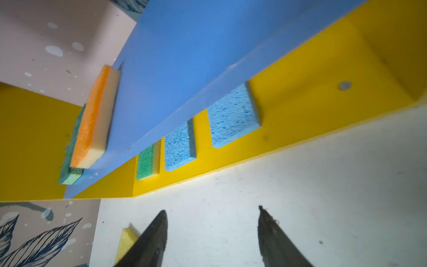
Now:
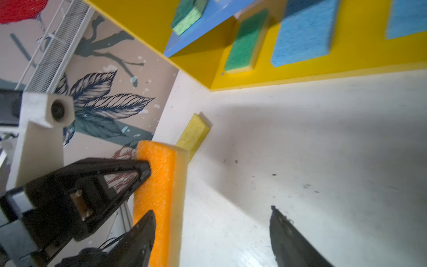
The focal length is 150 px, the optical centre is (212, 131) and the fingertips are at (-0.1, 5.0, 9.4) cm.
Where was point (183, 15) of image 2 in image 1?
[64, 177]
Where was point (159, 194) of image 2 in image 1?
out of view
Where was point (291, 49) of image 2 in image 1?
[173, 159]
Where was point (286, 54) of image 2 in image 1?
[172, 163]
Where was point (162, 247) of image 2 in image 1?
out of view
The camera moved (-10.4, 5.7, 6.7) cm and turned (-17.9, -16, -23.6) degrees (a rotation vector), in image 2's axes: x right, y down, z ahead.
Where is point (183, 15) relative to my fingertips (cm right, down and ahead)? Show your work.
Match in image 1: (64, 177)
Lens distortion: small, but non-square pixels can throw off triangulation
Depth ≈ 20.8 cm
Right of the camera ≈ -4.1 cm
Down from the camera ≈ -15.1 cm
Offset = (right, down, depth) - fingertips = (-4.1, -15.1, 20.8) - (-0.1, 5.0, 9.4) = (-4.0, -20.1, 11.4) cm
Would closing now pinch that exact spot? no
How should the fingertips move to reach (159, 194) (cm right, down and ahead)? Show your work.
Match in image 1: out of view, so can't triangulate
Depth ≈ 14.8 cm
Right of the camera ≈ -5.2 cm
Down from the camera ≈ 5.9 cm
Offset = (right, down, depth) - fingertips = (-5.2, 5.9, 14.8) - (-0.1, 5.0, 9.4) = (-5.1, 0.9, 5.4) cm
Would closing now pinch that exact spot? no
